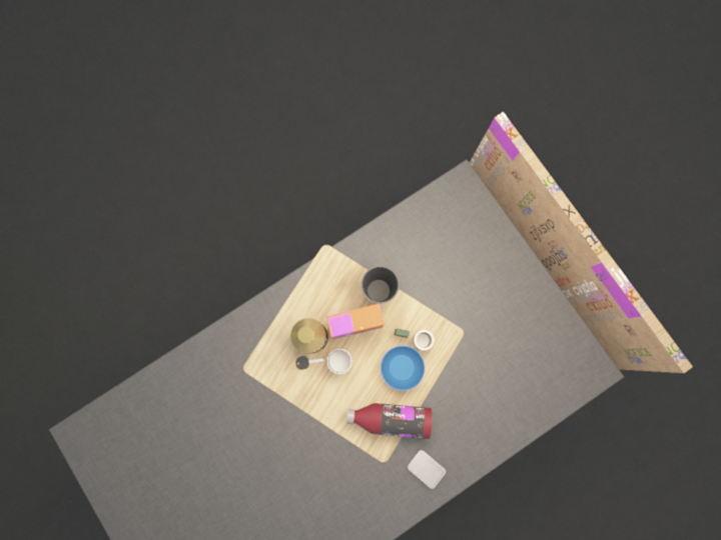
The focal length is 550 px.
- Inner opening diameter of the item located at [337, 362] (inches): 1.8
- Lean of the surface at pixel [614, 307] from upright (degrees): 0
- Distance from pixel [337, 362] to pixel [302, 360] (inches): 2.9
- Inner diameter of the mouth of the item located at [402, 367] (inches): 3.4
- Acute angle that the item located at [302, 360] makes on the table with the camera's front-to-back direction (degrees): 83
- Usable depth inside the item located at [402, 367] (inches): 1.0
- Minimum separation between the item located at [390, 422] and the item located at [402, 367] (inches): 1.1
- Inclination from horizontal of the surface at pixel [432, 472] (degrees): 0
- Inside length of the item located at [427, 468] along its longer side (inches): 2.4
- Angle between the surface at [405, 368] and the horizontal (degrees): 0
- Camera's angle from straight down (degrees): 9
